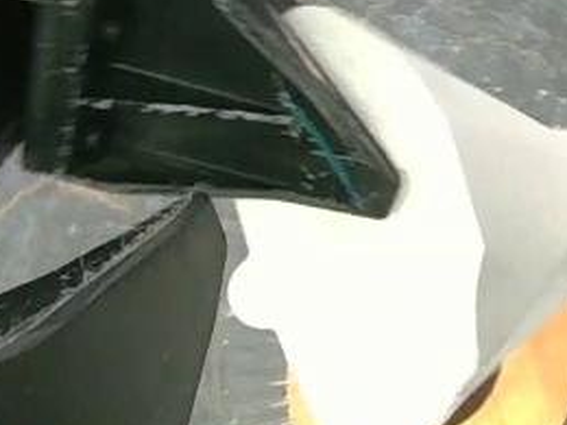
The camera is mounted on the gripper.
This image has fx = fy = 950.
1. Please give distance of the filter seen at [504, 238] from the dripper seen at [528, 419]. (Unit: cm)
16 cm
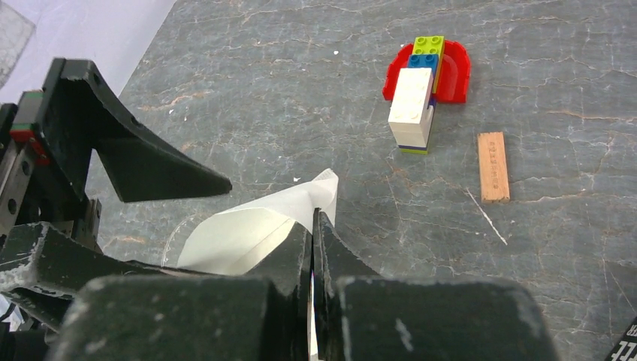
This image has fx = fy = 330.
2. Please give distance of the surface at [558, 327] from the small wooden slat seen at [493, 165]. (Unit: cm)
16 cm
